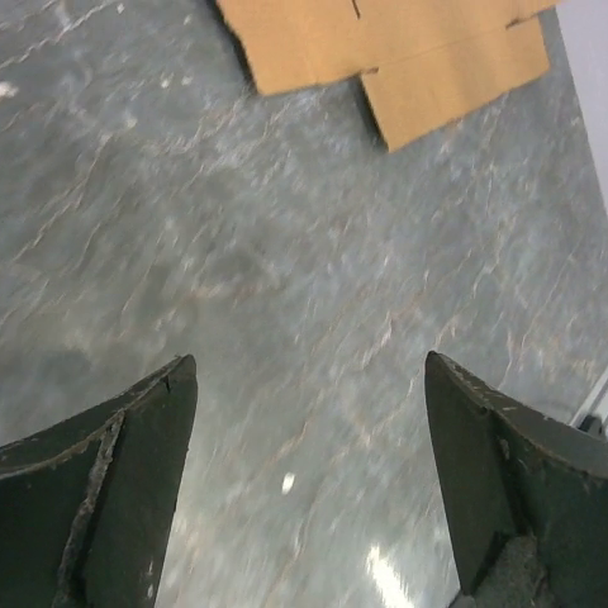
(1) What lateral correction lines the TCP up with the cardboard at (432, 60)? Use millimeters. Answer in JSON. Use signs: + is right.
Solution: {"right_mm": 84}
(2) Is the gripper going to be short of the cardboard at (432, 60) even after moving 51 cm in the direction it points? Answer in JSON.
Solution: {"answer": false}
